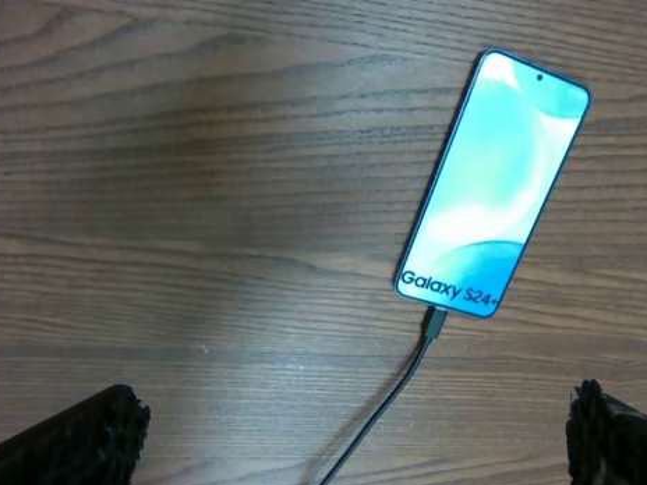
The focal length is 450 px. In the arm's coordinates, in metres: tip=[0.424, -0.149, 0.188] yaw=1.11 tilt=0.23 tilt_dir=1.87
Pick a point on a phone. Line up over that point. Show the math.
Phone: pixel (523, 109)
Where the gripper would land: (309, 212)
Offset right in the picture ≈ 0.130 m
Offset up in the picture ≈ 0.064 m
Picture right, in the arm's axes = (cos(yaw), sin(yaw)) = (cos(1.11), sin(1.11)) = (0.445, 0.896)
Picture up, in the arm's axes = (-sin(yaw), cos(yaw)) = (-0.896, 0.445)
Move = offset right · picture right + offset up · picture up = 0.130 · (0.445, 0.896) + 0.064 · (-0.896, 0.445) = (0.001, 0.145) m
Target = tip + move = (0.424, -0.149) + (0.001, 0.145) = (0.425, -0.004) m
Distance to move = √(0.001² + 0.145²) = 0.145 m
Lined up before the move (within 0.02 m)? 0.145 ≥ 0.02, so no
